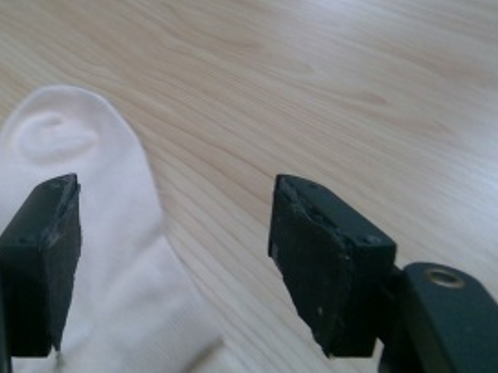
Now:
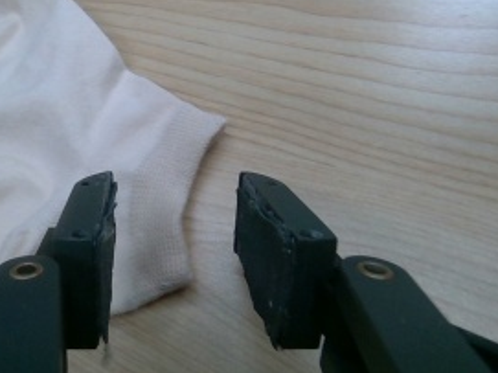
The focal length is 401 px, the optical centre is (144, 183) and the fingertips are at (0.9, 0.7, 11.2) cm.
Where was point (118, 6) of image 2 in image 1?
[181, 164]
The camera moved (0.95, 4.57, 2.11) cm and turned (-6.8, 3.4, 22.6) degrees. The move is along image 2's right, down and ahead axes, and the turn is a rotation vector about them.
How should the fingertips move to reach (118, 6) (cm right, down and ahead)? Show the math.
Same point in image 1: (181, 164)
Lens distortion: small
Without the rotation = (181, 164) rotated by (6.8, -3.4, -22.6) degrees = (138, 109)
Parallax in y = 109 - 6 = 103 px
Pixels from centre = 109 - 183 = -74 px
Depth = (focal length * move down - pixels from centre * move ahead) / parallax = (401 * 4.57 - (-74) * 2.11) / 103 = (1832.57 - (-156.14)) / 103 = 1988.71 / 103 = 19.3 cm
Right of the camera = (x - centre x) * depth / focal length = (118 - 144) * 19.3 / 401 = -1.3 cm
Down from the camera = (y - centre y) * depth / focal length = (6 - 183) * 19.3 / 401 = -8.5 cm
From the fingertips = (right, down, depth) - fingertips = (-1.3, -8.5, 19.3) - (0.9, 0.7, 11.2) = (-2.2, -9.2, 8.1) cm
If I closed now, would that point be between the fingertips? no
